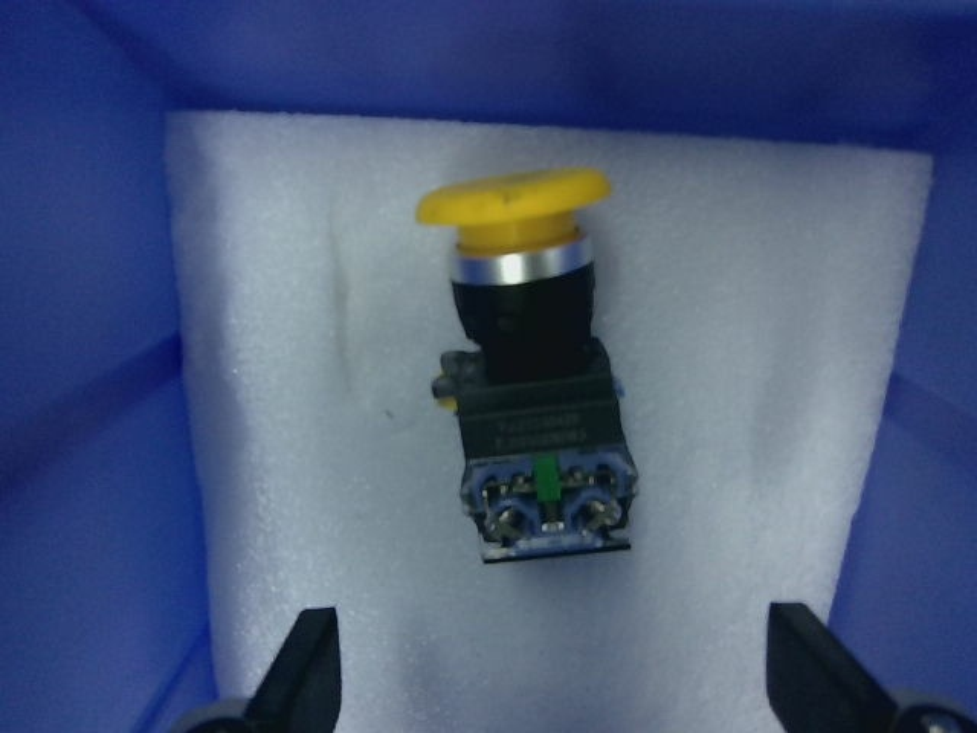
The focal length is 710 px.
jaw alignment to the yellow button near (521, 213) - left: 7mm / up: 90mm
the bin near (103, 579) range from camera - 150mm
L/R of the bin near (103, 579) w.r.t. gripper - left
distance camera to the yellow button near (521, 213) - 136mm
